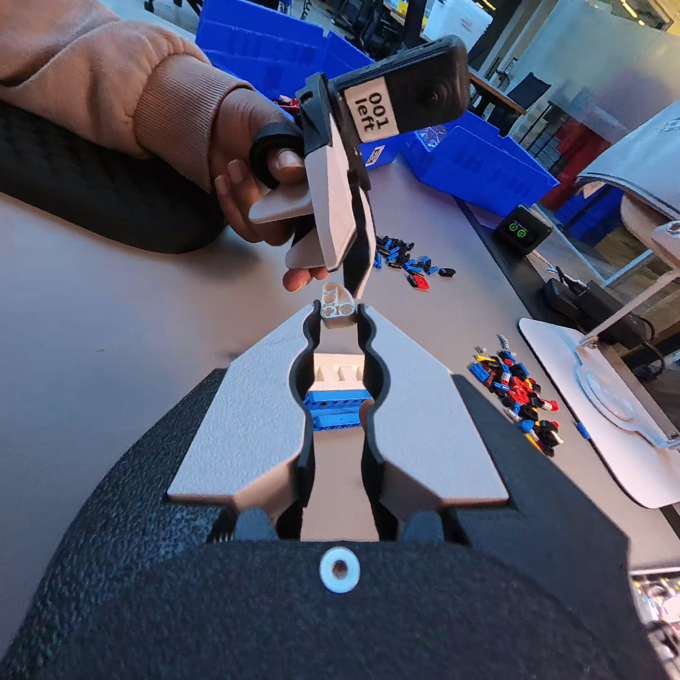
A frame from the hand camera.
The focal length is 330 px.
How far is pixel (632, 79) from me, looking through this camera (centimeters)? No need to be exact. 364 cm.
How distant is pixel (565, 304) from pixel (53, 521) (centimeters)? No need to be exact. 59 cm.
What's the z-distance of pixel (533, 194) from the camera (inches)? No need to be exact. 26 in.
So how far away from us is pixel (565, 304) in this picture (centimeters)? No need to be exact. 49 cm.
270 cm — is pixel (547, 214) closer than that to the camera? No.
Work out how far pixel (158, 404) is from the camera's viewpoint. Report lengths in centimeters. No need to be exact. 18 cm.
